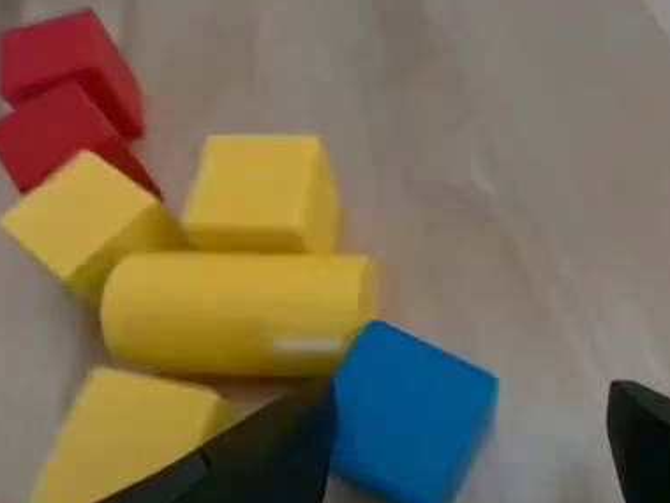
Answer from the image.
Dragging the red cube at [59, 50] to the right in the image: toward the centre or away from the centre?

Toward the centre

If the wrist camera were aimed at the yellow cube at [263, 202], which way should it pan to aim at the red cube at [59, 50], left or right?

Left

Sweeping sideways from the photo's centre, which direction gets you to the yellow cylinder at [231, 315] before you hit the edge, right or left?

Left

In standard image coordinates, is the x value of the yellow cylinder at [231, 315] greater than half the image width?

No

If the items were numbered upward starting from the bottom of the picture, which of the yellow cube at [263, 202] or the yellow cylinder at [231, 315] gets the larger number?

The yellow cube

Would a block dropped immediately to the image-right of the yellow block at [87, 219] crowd the space between the yellow block at [87, 219] and the yellow cube at [263, 202]?

Yes

